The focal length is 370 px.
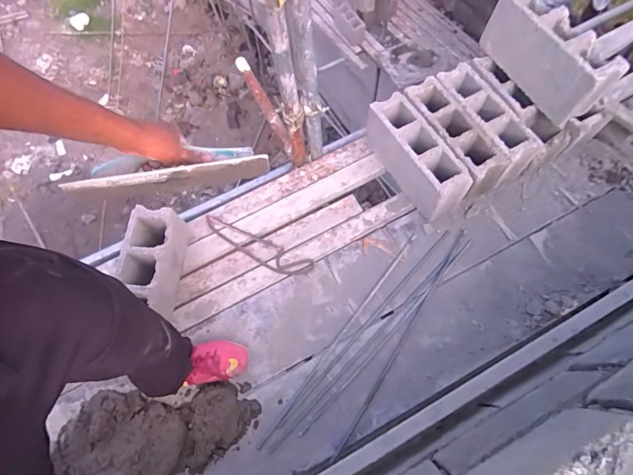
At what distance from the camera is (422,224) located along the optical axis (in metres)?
1.298

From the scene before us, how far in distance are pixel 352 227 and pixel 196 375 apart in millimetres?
690

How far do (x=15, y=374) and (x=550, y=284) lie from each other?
4.523ft

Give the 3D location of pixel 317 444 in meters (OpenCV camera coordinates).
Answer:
(0.003, 0.588, 1.053)

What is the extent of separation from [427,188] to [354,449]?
845 millimetres

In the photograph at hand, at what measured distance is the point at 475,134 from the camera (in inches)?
47.95

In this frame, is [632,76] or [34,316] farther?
[632,76]

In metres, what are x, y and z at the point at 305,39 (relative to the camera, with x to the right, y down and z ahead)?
(-0.026, -0.489, 0.917)

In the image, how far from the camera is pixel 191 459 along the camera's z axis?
3.487 feet

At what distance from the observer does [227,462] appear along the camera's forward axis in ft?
3.515

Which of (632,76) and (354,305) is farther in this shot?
(632,76)

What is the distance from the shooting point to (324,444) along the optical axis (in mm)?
1050

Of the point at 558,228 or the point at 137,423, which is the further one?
the point at 558,228

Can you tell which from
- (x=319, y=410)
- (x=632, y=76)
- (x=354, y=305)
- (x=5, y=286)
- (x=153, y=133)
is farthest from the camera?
(x=632, y=76)

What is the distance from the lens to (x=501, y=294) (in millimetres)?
1216

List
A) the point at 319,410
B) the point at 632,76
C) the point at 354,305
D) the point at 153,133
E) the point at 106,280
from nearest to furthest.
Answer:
1. the point at 153,133
2. the point at 106,280
3. the point at 319,410
4. the point at 354,305
5. the point at 632,76

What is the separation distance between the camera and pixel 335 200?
1373 millimetres

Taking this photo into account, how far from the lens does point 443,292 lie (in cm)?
121.9

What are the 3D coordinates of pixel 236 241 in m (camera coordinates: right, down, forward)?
(-0.283, 0.013, 1.319)

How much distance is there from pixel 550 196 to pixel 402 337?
0.754 metres

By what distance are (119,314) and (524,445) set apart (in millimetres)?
777

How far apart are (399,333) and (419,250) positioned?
0.289 meters

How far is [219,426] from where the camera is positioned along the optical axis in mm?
1030
